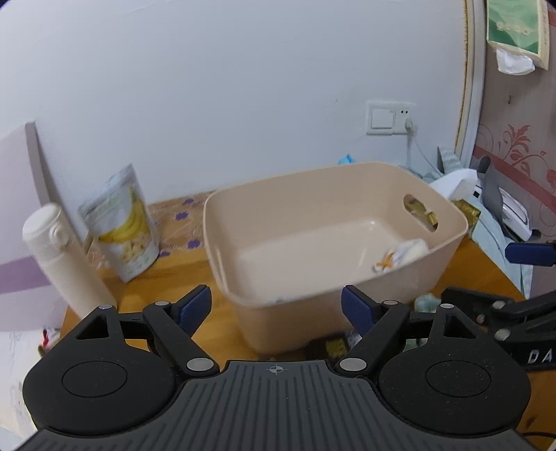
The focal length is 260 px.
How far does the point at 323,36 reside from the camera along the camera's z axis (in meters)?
0.439

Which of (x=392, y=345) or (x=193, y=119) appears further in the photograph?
(x=193, y=119)

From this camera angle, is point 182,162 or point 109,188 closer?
point 109,188

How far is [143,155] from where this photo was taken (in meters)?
0.494

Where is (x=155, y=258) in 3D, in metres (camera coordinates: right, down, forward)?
(-0.202, 0.054, 0.402)

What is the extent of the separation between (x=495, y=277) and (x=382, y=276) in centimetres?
30.2

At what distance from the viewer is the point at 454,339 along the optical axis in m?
0.061

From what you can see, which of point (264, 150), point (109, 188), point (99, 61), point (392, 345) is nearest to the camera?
point (392, 345)

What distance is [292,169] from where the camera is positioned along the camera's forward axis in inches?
24.14

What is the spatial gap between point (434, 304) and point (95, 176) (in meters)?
0.661

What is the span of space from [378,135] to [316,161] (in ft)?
0.617

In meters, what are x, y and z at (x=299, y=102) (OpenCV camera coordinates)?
(0.052, -0.272, 0.519)

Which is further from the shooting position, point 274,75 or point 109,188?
point 274,75

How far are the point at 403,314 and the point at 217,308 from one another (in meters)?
0.280

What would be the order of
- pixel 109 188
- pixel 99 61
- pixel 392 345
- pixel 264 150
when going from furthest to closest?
pixel 264 150 > pixel 99 61 > pixel 109 188 > pixel 392 345

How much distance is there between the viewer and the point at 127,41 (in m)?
0.343

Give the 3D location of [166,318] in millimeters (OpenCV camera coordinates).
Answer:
(-40, 34, 84)

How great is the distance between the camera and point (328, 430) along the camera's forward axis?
0.039m

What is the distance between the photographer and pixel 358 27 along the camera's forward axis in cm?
43.6

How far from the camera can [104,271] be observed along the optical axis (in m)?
0.385

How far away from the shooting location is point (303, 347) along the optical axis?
10.38 inches

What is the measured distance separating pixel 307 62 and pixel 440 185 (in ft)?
1.194

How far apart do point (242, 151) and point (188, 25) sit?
11.94 inches
